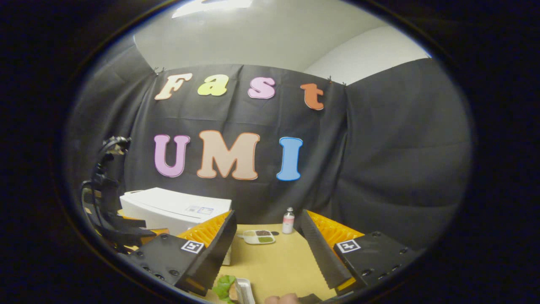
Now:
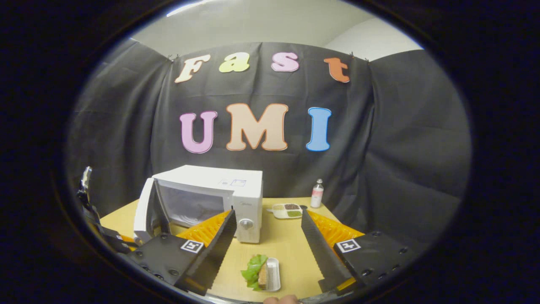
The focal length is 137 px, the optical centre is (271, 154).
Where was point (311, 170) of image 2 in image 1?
[281, 199]
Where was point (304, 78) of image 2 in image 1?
[279, 106]
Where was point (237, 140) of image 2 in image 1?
[207, 168]
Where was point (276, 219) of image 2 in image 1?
[247, 244]
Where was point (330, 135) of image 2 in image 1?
[301, 164]
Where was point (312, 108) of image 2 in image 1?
[283, 138]
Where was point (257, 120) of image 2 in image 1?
[228, 148]
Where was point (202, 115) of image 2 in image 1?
[176, 138]
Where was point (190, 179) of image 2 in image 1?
[160, 202]
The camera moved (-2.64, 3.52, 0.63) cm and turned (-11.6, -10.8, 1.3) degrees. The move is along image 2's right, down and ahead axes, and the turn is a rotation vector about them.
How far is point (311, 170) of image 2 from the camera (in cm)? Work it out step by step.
In image 1: (281, 199)
Lens distortion: too large to triangulate
Estimated depth ~ 89.3 cm
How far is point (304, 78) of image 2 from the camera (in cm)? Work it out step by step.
In image 1: (279, 106)
Lens distortion: too large to triangulate
Estimated depth ~ 86.0 cm
